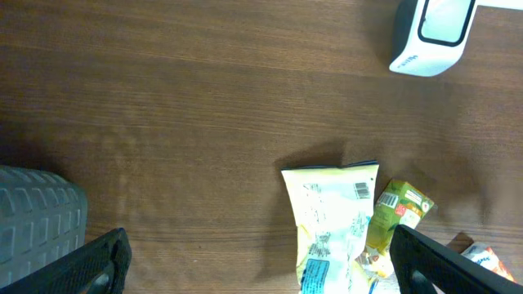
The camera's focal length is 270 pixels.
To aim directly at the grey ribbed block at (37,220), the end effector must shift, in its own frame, down.
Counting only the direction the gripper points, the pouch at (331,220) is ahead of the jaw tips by 0.207 m.
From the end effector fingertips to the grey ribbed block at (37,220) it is 0.271 m.
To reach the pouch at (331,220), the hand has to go right.
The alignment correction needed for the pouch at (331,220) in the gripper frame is 0.093 m right and 0.173 m down.
